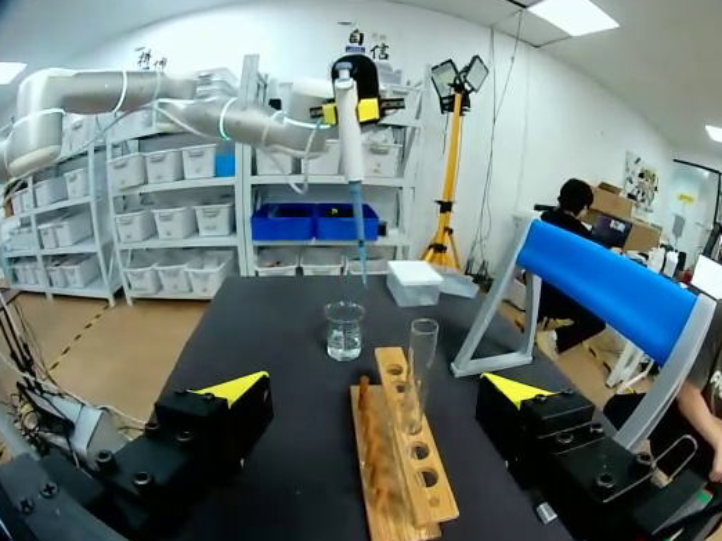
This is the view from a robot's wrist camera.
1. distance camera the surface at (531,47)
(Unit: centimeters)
197.9
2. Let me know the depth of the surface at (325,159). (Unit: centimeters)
176.8
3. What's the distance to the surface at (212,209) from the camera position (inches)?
71.1
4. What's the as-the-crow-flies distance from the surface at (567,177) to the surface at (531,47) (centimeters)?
153.3
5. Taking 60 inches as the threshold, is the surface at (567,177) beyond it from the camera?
Yes.
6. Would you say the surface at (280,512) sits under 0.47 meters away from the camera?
Yes.
